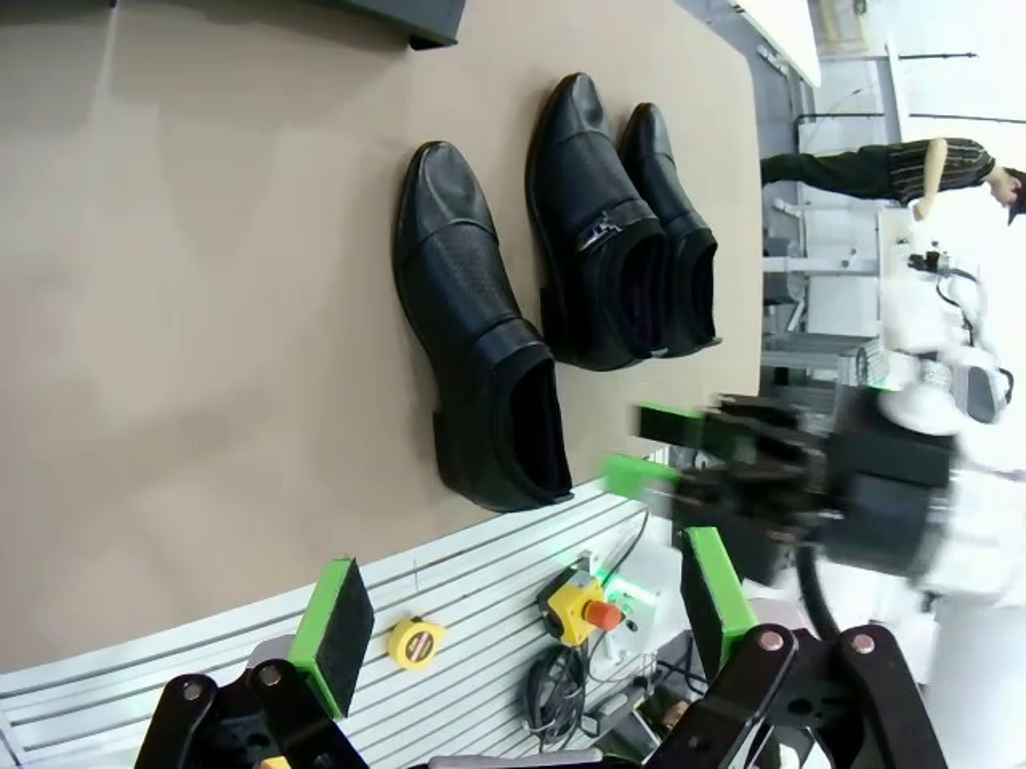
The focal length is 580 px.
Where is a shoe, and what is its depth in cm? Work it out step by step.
Position in the image: (500, 452)
Endpoints: (433, 143), (518, 509)
Span in the image = √((518 − 433)² + (509 − 143)²) = 376 px
True span ≈ 26.8 cm
Distance from the camera = focal length × true span ÷ span in the image = 580 × 26.8 ÷ 376 = 41.3 cm
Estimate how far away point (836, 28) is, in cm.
285.6
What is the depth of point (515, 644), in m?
0.758
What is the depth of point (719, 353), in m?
0.790
